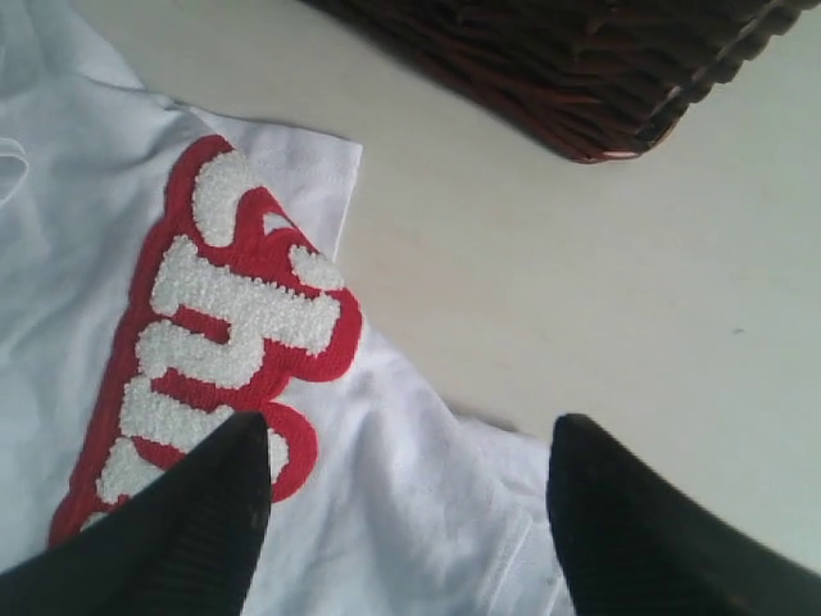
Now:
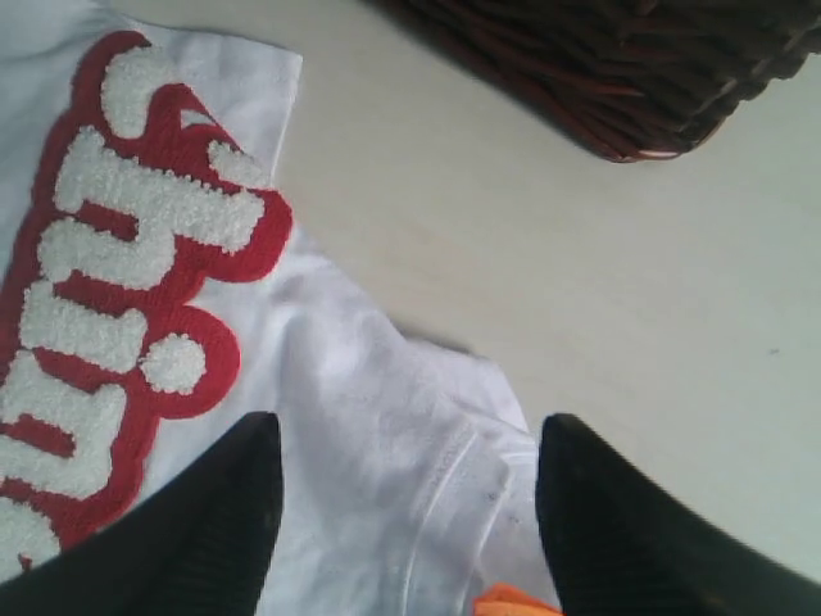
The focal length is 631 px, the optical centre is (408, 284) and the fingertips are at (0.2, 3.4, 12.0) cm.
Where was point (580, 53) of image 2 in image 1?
[542, 68]
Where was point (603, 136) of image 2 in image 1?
[570, 141]
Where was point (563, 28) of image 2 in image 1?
[525, 47]
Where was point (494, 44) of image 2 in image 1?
[467, 63]
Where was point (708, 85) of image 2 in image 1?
[657, 91]
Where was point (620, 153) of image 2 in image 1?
[586, 155]
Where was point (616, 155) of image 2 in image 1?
[583, 157]
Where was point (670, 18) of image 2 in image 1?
[614, 35]
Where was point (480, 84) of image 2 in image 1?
[459, 99]
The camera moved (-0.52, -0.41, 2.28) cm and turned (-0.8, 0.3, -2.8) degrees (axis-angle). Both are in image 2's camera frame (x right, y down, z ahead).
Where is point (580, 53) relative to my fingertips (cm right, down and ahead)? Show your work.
Same point in image 1: (542, 68)
Lens distortion: small
Without the rotation = (542, 68) rotated by (0.8, -0.3, 2.8) degrees = (550, 65)
Parallax in x = 550 − 580 = -30 px
Pixels from centre = 550 − 408 = 142 px
Depth = (focal length × move right − pixels from centre × move ahead) / parallax = (631 × (-0.52) − 142 × 2.28) / (-30) = (-328.12 − 323.76) / (-30) = -651.88 / (-30) = 21.7 cm
Right of the camera = (x − centre x) × depth / focal length = (580 − 408) × 21.7 / 631 = 5.9 cm
Down from the camera = (y − centre y) × depth / focal length = (53 − 284) × 21.7 / 631 = -7.9 cm
Offset = (right, down, depth) − fingertips = (5.9, -7.9, 21.7) − (0.2, 3.4, 12.0) = (5.7, -11.3, 9.7) cm
Between the fingers? no
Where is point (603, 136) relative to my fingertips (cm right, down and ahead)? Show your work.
Same point in image 1: (570, 141)
Lens distortion: small
Without the rotation = (570, 141) rotated by (0.8, -0.3, 2.8) degrees = (574, 140)
Parallax in x = 574 − 603 = -29 px
Pixels from centre = 574 − 408 = 166 px
Depth = (focal length × move right − pixels from centre × move ahead) / parallax = (631 × (-0.52) − 166 × 2.28) / (-29) = (-328.12 − 378.48) / (-29) = -706.6 / (-29) = 24.4 cm
Right of the camera = (x − centre x) × depth / focal length = (603 − 408) × 24.4 / 631 = 7.5 cm
Down from the camera = (y − centre y) × depth / focal length = (136 − 284) × 24.4 / 631 = -5.7 cm
Offset = (right, down, depth) − fingertips = (7.5, -5.7, 24.4) − (0.2, 3.4, 12.0) = (7.3, -9.1, 12.4) cm
Between the fingers? no
